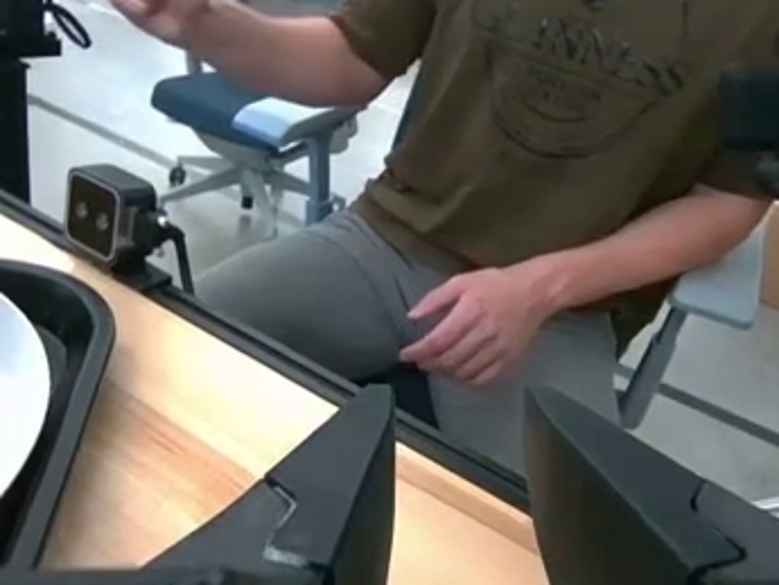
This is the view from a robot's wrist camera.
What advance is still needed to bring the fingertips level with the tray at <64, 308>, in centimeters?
23.6 cm forward.
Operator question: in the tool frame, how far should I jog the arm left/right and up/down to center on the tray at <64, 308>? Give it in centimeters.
It's 17.3 cm left and 7.5 cm down.
